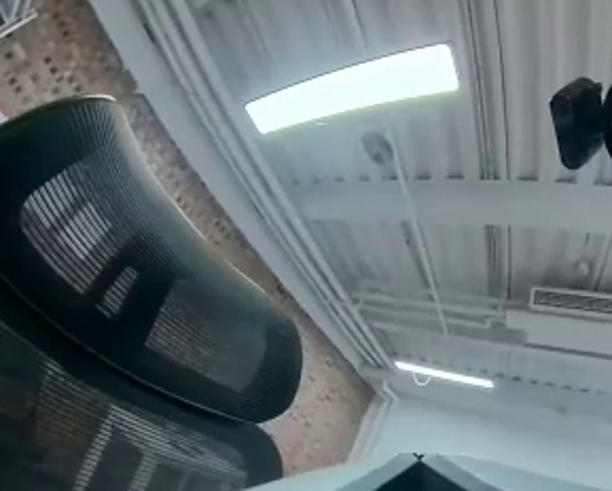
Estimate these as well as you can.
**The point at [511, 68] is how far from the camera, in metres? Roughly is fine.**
1.33 m

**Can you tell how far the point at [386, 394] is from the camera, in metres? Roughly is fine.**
3.97 m

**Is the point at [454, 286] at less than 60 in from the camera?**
No

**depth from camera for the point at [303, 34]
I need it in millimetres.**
1879 mm

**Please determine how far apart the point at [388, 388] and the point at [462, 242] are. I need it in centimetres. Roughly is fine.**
264 cm

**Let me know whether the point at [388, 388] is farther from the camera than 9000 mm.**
No

